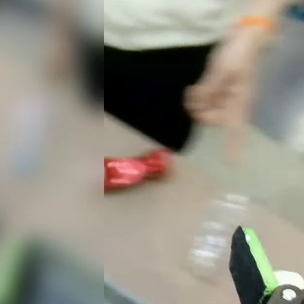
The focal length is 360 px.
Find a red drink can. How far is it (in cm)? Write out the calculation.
Location: (135, 170)
Endpoints: (104, 175), (170, 164)
Apparent span = √((170 - 104)² + (175 - 164)²) = 67 px
True span ≈ 10.4 cm
Depth = focal length · true span / apparent span = 360 · 10.4 / 67 = 55.9 cm
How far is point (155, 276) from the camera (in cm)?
48.5
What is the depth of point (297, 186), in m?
1.68
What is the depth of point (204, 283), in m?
0.48
